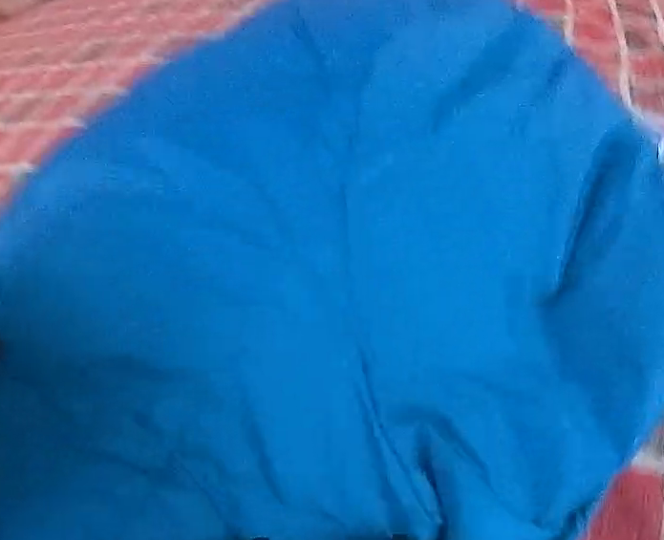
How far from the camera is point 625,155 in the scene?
143 mm

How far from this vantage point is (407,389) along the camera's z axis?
0.410ft

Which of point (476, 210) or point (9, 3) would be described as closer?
point (476, 210)

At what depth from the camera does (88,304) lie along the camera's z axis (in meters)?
0.144

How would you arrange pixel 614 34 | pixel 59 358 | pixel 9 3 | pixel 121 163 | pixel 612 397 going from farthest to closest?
1. pixel 9 3
2. pixel 614 34
3. pixel 121 163
4. pixel 59 358
5. pixel 612 397

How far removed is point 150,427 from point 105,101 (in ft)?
1.095

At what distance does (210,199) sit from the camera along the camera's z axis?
0.156m

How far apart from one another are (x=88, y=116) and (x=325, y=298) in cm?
31.9

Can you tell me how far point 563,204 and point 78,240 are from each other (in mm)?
129

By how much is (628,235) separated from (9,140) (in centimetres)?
40.8

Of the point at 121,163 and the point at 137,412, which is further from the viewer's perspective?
the point at 121,163

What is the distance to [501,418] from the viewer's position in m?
0.121

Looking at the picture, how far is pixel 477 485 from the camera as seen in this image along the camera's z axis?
11.4 cm

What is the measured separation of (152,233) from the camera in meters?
0.152

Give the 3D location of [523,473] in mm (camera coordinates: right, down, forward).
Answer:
(41, 42, 115)

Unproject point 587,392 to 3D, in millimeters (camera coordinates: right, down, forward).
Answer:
(58, 25, 121)

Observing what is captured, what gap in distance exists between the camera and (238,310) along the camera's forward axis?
137mm

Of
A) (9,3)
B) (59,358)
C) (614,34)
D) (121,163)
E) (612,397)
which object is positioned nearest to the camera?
(612,397)

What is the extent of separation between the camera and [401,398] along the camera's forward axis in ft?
0.407

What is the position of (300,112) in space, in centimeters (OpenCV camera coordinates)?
(-0.9, -4.7, 16.9)

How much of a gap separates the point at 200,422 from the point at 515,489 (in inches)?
2.83

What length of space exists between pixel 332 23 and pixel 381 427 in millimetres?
140

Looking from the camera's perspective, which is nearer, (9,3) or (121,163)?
(121,163)
